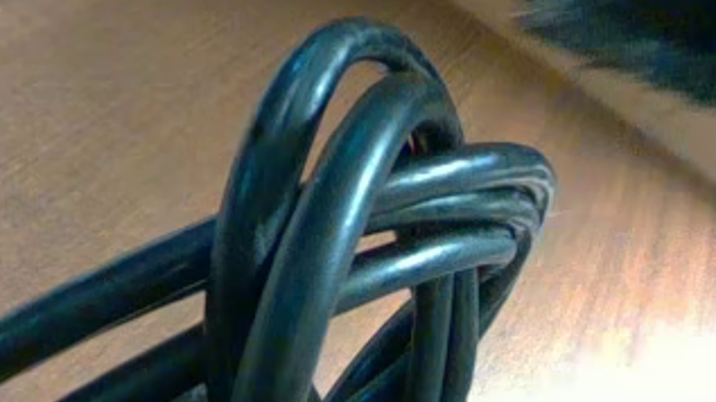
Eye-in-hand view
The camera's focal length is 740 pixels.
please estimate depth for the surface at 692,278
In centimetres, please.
~71.6 cm
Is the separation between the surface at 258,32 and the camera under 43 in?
Yes
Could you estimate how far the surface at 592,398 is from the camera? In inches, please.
~22.3 in
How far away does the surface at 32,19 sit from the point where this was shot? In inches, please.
~21.6 in
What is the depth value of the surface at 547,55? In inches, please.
~34.0 in
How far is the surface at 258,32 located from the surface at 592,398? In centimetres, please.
~40.5 cm
